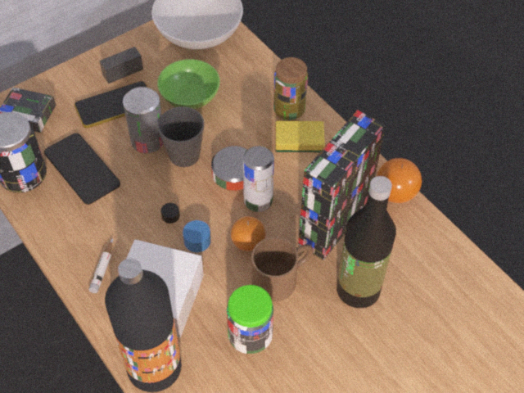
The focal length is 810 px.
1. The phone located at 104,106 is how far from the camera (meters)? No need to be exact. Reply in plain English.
The z-distance from the camera to the phone located at 104,106 is 1.6 m.
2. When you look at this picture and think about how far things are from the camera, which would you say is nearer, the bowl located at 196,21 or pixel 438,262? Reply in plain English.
Depth-wise, of the bowl located at 196,21 and pixel 438,262, the nearer is pixel 438,262.
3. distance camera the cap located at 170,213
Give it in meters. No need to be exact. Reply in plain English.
The cap located at 170,213 appears at a camera distance of 1.4 m.
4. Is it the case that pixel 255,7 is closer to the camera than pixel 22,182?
No
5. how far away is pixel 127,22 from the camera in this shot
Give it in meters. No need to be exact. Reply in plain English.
Pixel 127,22 is at a depth of 1.9 m.
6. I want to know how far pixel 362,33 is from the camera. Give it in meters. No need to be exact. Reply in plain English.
Looking through the camera, pixel 362,33 is about 2.7 m away.
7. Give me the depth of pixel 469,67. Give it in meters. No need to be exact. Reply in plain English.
From the viewpoint of this photo, pixel 469,67 is 2.6 m away.
